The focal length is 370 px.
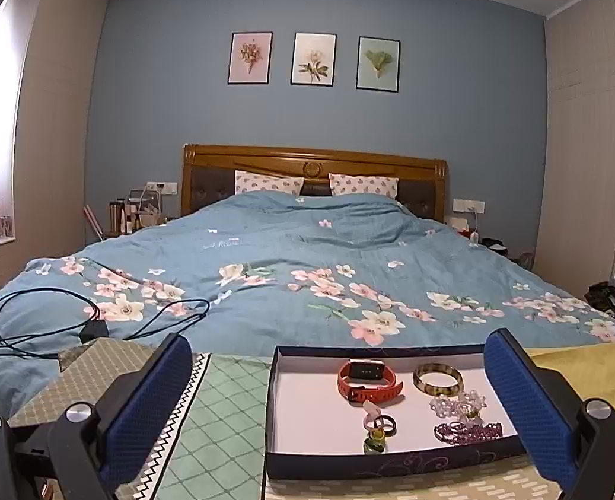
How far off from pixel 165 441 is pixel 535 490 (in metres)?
0.328

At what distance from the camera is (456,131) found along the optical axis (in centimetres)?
235.7

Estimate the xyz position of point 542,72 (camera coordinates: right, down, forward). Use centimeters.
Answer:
(184.2, -139.7, 220.1)

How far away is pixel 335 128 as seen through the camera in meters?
2.397

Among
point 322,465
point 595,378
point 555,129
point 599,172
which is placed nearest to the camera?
point 322,465

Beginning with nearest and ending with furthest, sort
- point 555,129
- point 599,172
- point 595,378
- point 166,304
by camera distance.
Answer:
point 595,378, point 166,304, point 599,172, point 555,129

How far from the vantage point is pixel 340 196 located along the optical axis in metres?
2.191

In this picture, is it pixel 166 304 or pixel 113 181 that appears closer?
pixel 166 304

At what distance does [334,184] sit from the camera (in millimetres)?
2286

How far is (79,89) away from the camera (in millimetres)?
2243

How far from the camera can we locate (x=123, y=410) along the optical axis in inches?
2.92

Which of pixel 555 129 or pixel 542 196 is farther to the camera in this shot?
pixel 542 196

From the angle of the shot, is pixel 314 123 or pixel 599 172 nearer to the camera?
pixel 599 172

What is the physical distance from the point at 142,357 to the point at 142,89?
261.2cm

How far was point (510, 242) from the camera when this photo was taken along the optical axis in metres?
2.508

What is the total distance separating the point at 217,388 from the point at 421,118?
2.417 metres

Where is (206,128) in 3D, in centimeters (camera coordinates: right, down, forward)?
(-73.4, -85.4, 243.5)

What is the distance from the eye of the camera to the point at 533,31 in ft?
6.987

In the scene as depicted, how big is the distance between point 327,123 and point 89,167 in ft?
6.310

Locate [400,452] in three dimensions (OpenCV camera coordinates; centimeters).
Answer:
(7.0, 16.2, 25.2)

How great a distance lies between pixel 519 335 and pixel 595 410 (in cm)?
77.9

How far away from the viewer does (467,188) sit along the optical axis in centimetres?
243.8

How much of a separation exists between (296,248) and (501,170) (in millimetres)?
1982
